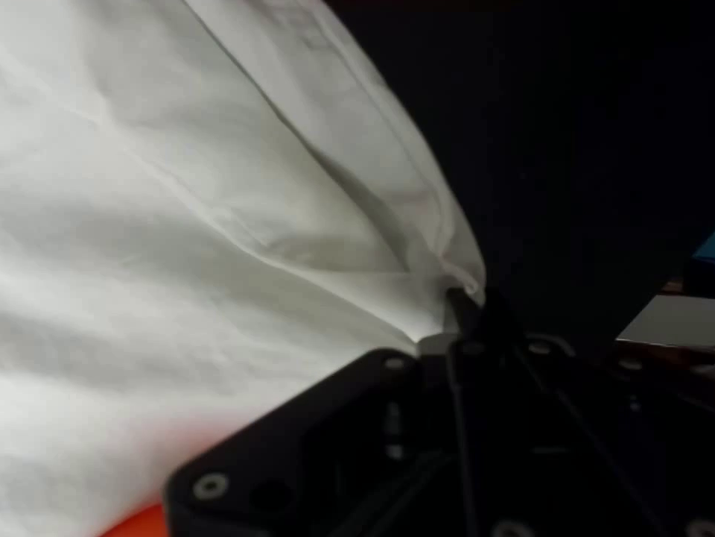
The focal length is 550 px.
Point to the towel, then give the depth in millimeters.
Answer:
(136,246), 192 millimeters

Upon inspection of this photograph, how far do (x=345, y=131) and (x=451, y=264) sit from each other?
0.056 meters

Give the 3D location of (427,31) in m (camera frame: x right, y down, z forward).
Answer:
(0.033, -0.111, 0.256)

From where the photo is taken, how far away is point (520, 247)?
0.291m

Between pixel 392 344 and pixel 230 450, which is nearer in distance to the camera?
pixel 230 450

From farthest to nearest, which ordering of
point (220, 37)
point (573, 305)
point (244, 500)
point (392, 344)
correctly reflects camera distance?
point (573, 305) > point (392, 344) > point (220, 37) > point (244, 500)

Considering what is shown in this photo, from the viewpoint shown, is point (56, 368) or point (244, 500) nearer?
point (244, 500)

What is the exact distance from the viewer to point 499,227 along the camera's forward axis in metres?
0.284

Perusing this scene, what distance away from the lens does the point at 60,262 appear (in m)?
0.188

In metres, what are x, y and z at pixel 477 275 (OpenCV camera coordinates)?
(0.038, 0.002, 0.174)

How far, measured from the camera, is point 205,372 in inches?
8.08

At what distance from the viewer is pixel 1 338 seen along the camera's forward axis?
0.183 metres

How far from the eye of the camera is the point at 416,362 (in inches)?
4.87

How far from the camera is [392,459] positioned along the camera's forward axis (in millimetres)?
121

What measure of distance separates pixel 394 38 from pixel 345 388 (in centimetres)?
19.1

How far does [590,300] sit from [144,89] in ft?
0.844

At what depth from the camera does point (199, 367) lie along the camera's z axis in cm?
20.4

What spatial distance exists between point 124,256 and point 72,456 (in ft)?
0.235
